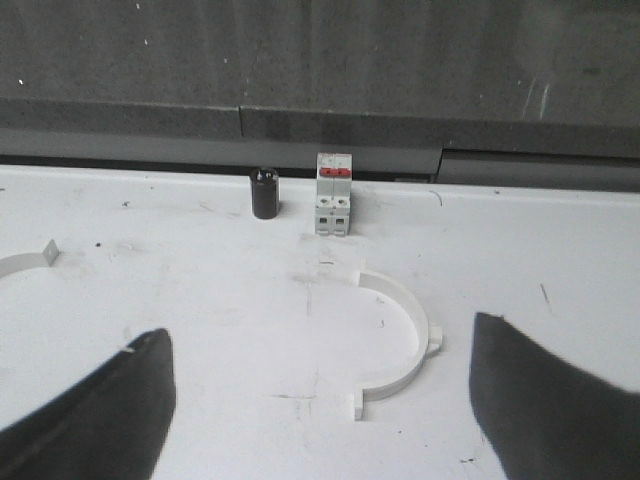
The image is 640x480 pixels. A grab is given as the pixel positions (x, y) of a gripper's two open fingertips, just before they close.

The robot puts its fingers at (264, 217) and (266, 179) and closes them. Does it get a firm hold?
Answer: Yes

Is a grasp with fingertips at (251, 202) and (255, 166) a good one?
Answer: No

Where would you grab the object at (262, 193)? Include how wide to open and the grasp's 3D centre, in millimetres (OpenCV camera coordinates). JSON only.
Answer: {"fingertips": [[231, 196], [298, 199]], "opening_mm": 71, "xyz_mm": [-56, -33, 527]}

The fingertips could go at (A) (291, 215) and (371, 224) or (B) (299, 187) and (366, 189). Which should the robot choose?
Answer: B

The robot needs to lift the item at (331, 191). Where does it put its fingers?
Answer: [[306, 189], [359, 191]]

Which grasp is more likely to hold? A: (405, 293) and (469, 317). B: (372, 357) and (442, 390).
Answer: B

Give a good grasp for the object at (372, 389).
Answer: [[404, 341], [453, 346]]

